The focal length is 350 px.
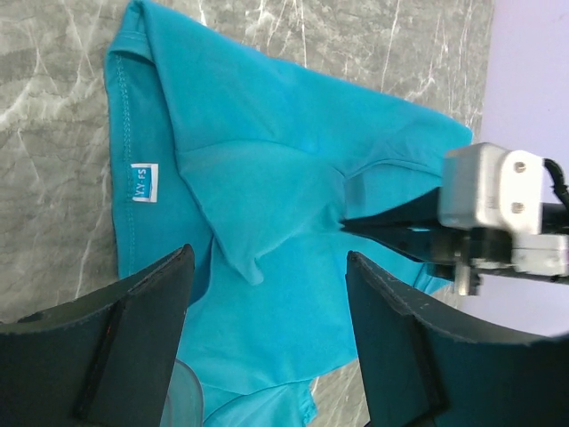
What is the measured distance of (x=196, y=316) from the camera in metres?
0.279

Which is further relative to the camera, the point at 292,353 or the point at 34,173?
the point at 292,353

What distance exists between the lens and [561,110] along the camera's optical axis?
0.623 metres

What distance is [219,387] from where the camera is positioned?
0.985 feet

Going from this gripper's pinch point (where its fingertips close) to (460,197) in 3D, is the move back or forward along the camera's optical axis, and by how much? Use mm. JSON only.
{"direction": "forward", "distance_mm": 24}

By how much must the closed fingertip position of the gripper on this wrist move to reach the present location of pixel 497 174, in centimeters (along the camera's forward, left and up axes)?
(1.4, -10.7, 3.7)

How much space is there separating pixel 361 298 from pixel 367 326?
1.2cm

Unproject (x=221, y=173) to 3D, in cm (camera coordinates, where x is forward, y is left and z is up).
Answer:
(26.2, 4.6, 3.2)

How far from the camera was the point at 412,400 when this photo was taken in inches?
2.88

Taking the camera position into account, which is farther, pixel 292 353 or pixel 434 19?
pixel 434 19

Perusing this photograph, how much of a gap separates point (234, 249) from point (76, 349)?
21.4 centimetres

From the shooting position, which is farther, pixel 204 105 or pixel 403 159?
pixel 403 159

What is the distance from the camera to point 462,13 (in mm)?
559

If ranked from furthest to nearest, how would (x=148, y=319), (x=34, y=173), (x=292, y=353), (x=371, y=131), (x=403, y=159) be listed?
(x=403, y=159) → (x=371, y=131) → (x=292, y=353) → (x=34, y=173) → (x=148, y=319)

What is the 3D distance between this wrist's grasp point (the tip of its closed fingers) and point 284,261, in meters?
0.193

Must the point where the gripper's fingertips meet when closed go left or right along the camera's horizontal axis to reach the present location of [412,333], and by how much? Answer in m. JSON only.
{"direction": "right", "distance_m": 0.033}

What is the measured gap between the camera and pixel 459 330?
68mm

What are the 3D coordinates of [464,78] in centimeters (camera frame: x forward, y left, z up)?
(59.8, -31.5, 23.8)

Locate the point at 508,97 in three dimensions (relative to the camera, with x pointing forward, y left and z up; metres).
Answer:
(0.674, -0.442, 0.232)

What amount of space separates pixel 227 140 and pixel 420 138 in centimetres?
33.9

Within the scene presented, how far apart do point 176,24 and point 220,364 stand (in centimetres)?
26.2

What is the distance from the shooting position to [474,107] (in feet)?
2.137

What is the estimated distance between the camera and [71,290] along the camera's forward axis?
214mm

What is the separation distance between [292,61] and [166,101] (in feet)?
0.458

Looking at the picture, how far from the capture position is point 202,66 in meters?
0.235

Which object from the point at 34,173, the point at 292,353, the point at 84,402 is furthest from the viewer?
the point at 292,353

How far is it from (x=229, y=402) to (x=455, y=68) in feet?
1.920
